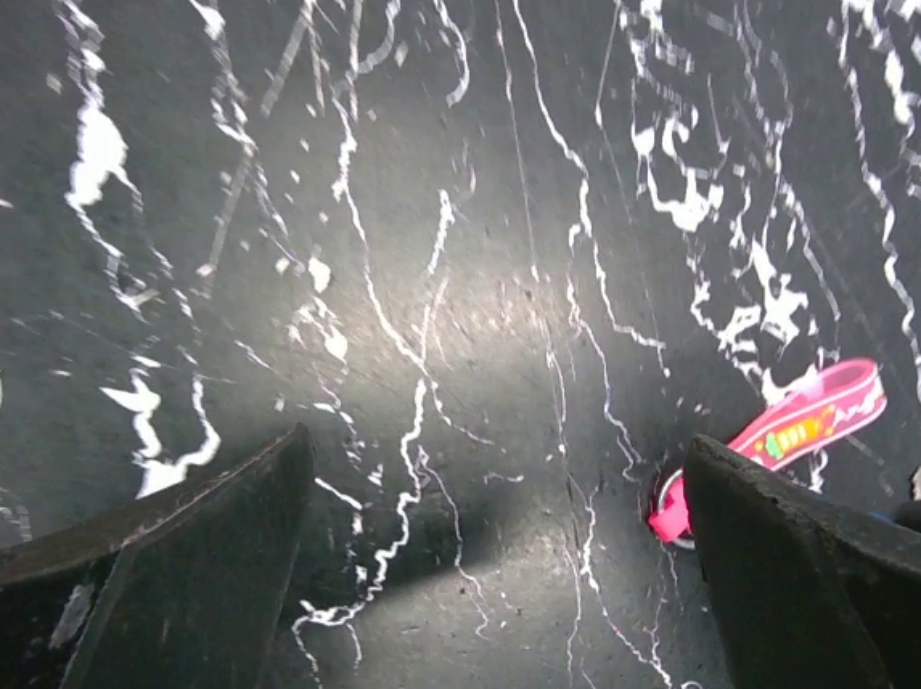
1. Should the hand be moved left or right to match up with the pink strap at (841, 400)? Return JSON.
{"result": "right"}
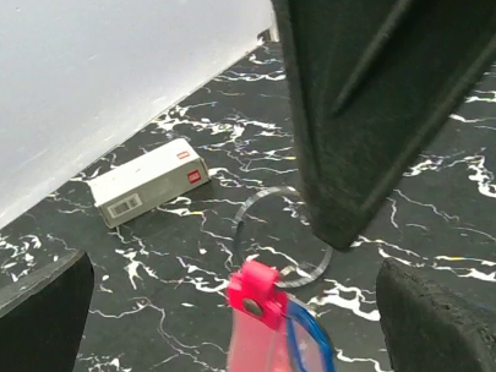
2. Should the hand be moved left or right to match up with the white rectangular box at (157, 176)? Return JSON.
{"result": "left"}
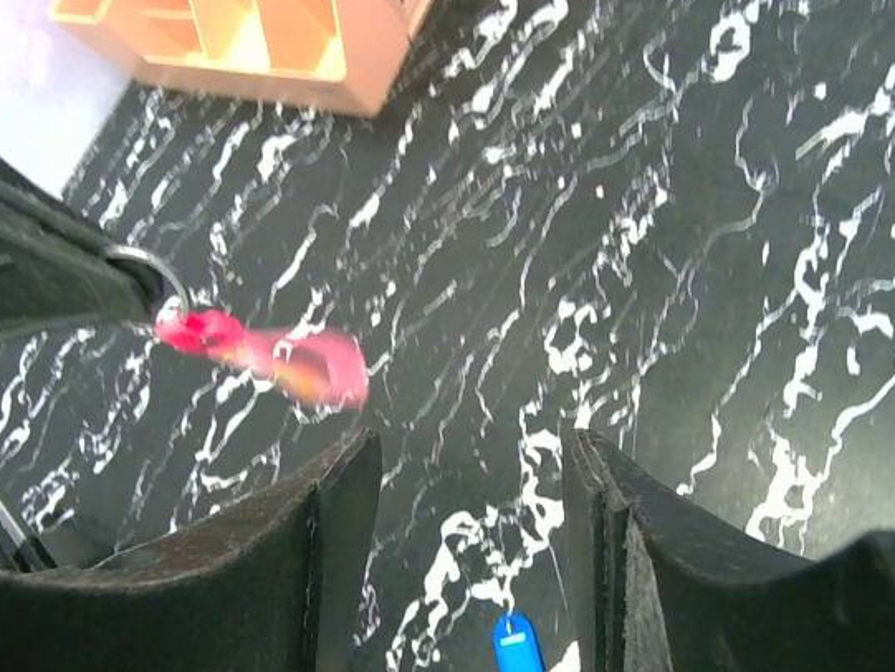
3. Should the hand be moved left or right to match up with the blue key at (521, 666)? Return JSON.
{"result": "right"}
